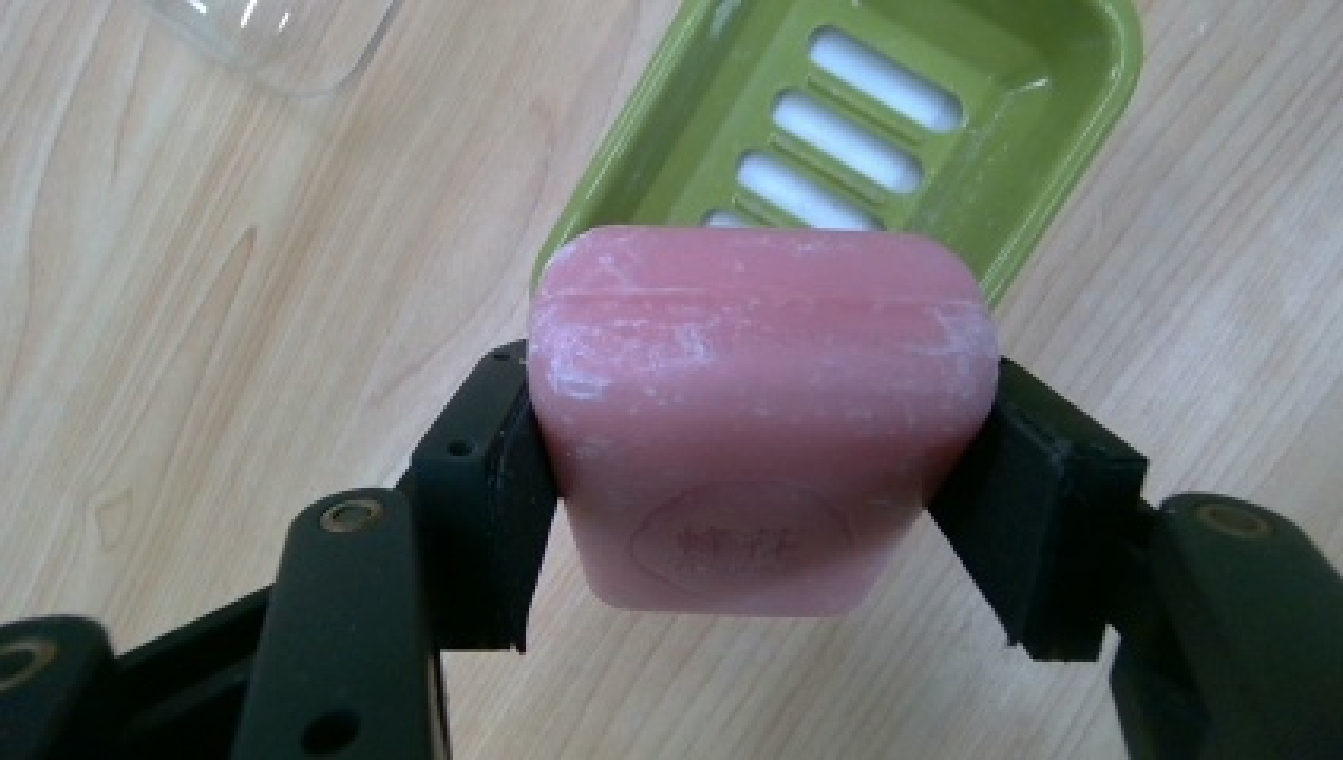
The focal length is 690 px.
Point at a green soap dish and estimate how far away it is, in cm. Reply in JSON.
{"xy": [866, 115], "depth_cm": 16.8}
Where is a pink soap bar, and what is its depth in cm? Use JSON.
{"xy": [761, 362], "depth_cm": 7.6}
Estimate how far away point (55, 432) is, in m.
0.213
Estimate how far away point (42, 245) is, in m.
0.208
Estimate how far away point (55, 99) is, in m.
0.203
